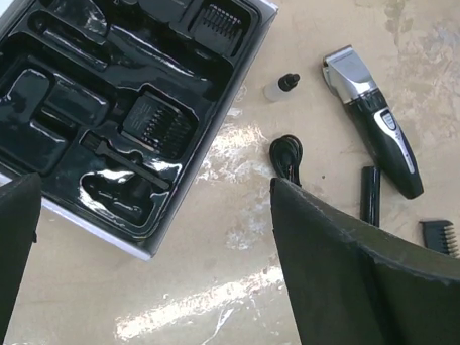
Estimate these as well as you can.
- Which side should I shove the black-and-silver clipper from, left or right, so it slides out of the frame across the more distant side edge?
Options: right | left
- right
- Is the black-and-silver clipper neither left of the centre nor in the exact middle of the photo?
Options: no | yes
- yes
